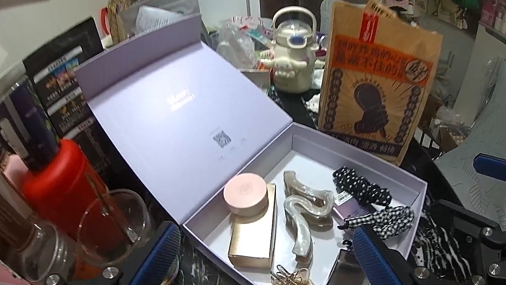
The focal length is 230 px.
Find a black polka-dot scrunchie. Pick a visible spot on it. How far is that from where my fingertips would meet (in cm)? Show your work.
Where the fingertips would meet: at (263, 219), depth ~ 13.1 cm
Black polka-dot scrunchie: at (362, 188), depth ~ 27.1 cm
Ahead = object depth - fingertip depth = 27.1 - 13.1 = 14.0 cm
Right of the fingertips ~ 12.4 cm
Down from the fingertips ~ 0.2 cm
Straight-line distance = sqrt(ahead**2 + right**2 + down**2) = sqrt(14.0**2 + 12.4**2 + 0.2**2) = 18.7 cm
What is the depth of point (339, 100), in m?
0.300
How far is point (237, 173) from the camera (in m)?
0.281
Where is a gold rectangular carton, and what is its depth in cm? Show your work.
Pixel: (251, 239)
Opposite edges: (233, 222), (275, 227)
Apparent size = sqrt((275 - 233)**2 + (227 - 222)**2) = 42 px
Real size ~ 4.7 cm
Distance from the camera = focal length * real size / apparent size = 230 * 4.7 / 42 = 25.7 cm
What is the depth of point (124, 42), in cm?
24.3
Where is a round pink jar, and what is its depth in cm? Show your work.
Pixel: (245, 196)
Opposite edges: (245, 172), (245, 217)
Apparent size = 217 - 172 = 45 px
Real size ~ 5.2 cm
Distance from the camera = focal length * real size / apparent size = 230 * 5.2 / 45 = 26.6 cm
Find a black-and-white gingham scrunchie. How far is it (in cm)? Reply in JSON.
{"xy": [388, 219], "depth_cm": 23.9}
